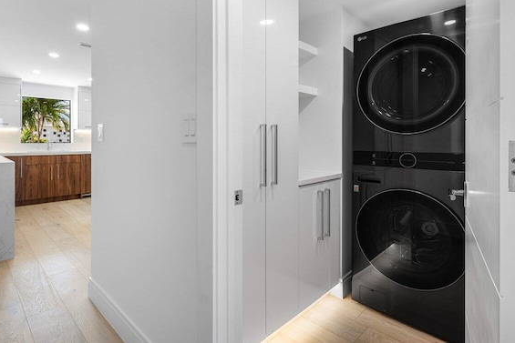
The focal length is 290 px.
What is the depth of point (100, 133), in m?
1.916
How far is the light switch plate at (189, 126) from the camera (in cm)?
117.1
